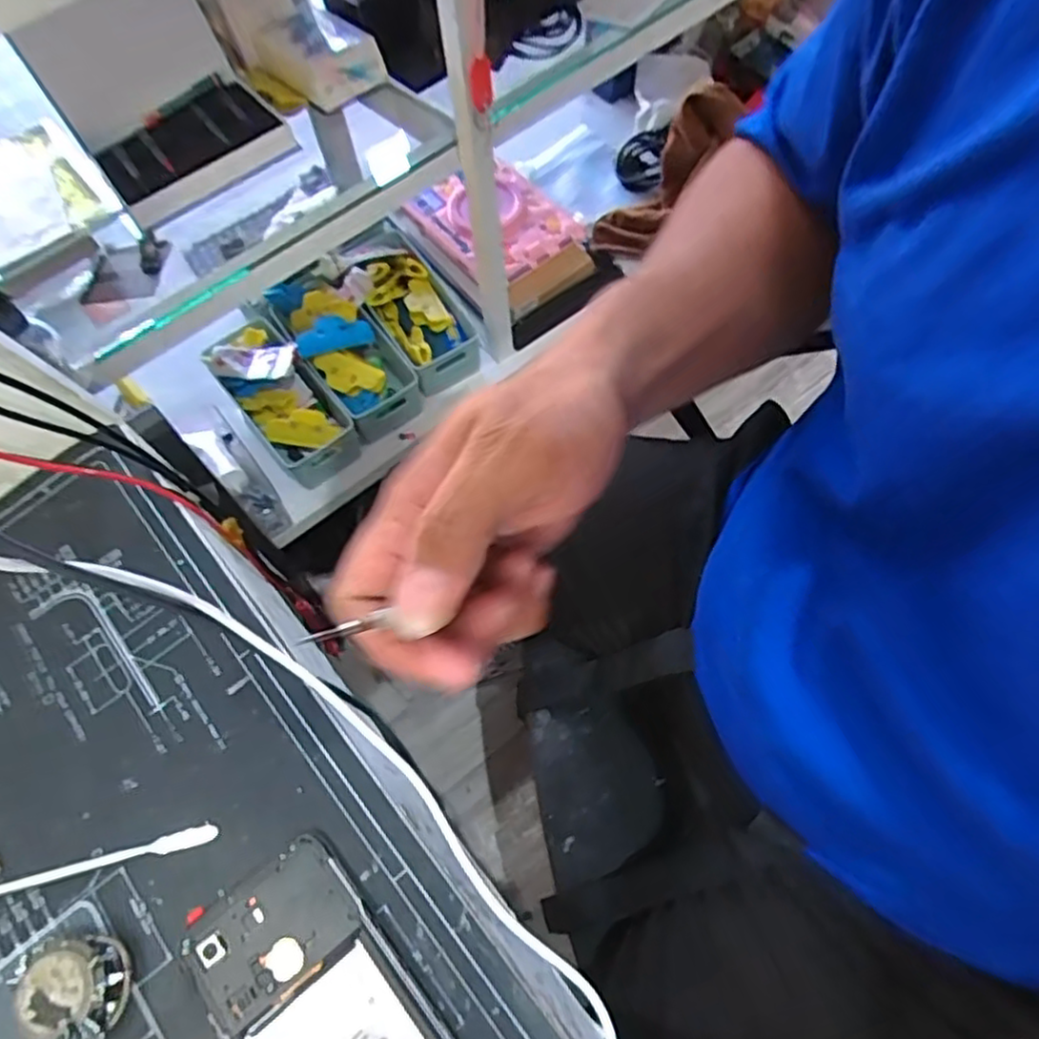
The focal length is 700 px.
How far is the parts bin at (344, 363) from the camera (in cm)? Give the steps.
Endpoints: (294, 276), (401, 423)
Actual span ≈ 24.5 cm
Apparent span = √((401 - 294)² + (423 - 276)²) = 182 px
Depth = focal length × actual span / apparent span = 700 × 24.5 / 182 = 94.2 cm
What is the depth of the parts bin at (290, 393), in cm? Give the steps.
Endpoints: (234, 332), (338, 474)
Actual span ≈ 23.4 cm
Apparent span = √((338 - 234)² + (474 - 332)²) = 176 px
Depth = focal length × actual span / apparent span = 700 × 23.4 / 176 = 93.1 cm
